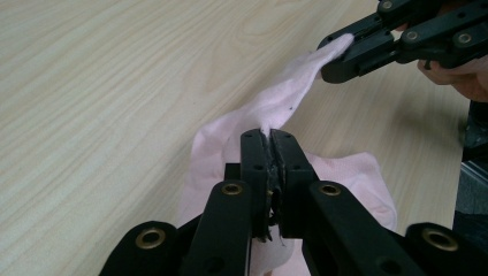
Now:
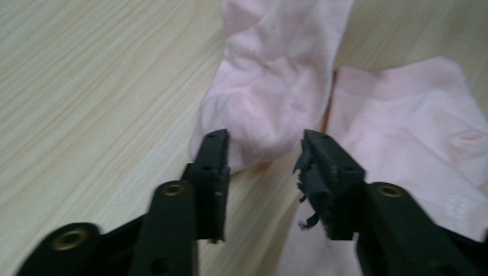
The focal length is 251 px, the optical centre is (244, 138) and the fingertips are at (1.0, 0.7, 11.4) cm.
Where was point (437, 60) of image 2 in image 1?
[364, 155]
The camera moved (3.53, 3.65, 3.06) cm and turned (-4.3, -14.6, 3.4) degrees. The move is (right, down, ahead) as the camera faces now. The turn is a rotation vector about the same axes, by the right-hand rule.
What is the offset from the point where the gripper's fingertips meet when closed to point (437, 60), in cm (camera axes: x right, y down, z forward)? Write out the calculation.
In image 1: (364, 155)
Lens distortion: small
With the camera's turn undone = (364, 155) rotated by (4.3, 14.6, -3.4) degrees = (456, 127)
Shift in y = 127 − 60 = 67 px
Pixels from centre = 127 − 138 = -11 px
Depth = (focal length × move down − pixels from centre × move ahead) / shift = (251 × 3.65 − (-11) × 3.06) / 67 = (916.15 − (-33.66)) / 67 = 949.81 / 67 = 14.2 cm
Right of the camera ≈ 11.1 cm
Down from the camera ≈ -4.5 cm
Offset = (right, down, depth) − fingertips = (11.1, -4.5, 14.2) − (1.0, 0.7, 11.4) = (10.1, -5.2, 2.8) cm
If I closed now, would that point be between the fingertips? no
